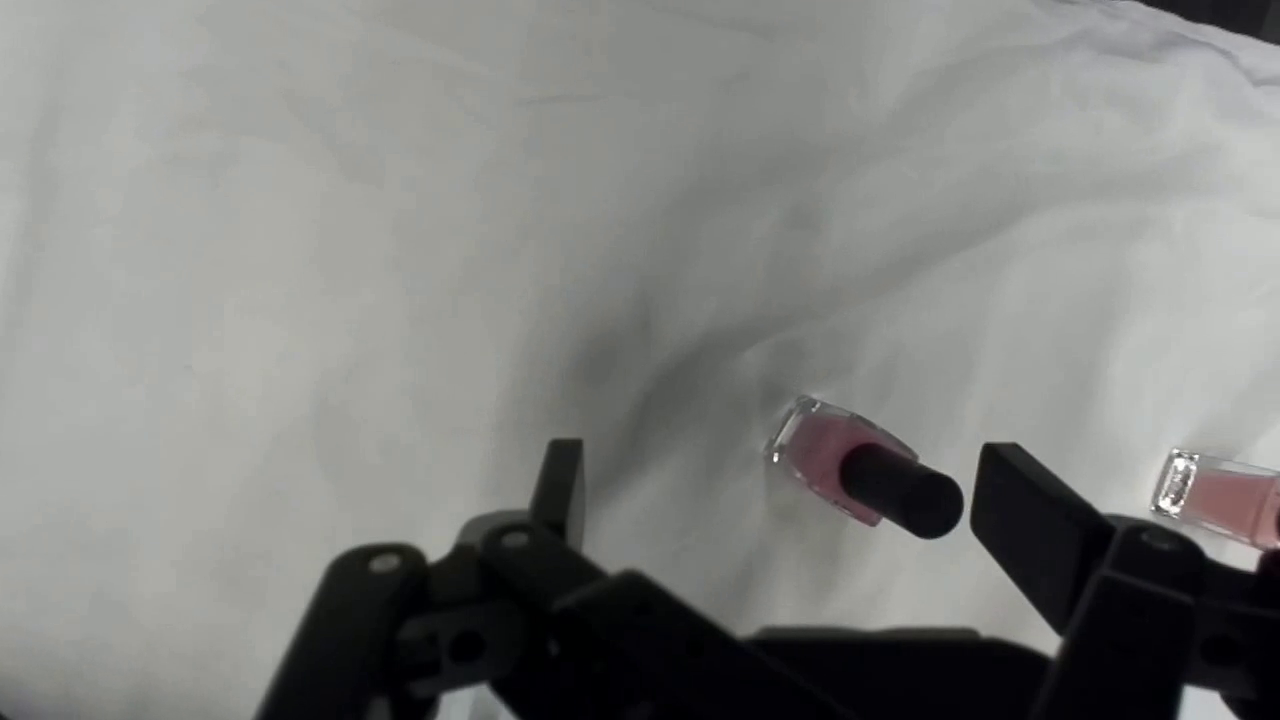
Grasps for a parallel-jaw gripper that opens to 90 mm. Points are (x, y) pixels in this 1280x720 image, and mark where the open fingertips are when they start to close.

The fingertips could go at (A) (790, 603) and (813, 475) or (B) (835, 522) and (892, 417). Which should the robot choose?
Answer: B

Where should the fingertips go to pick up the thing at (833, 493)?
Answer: [[864, 540], [878, 410]]

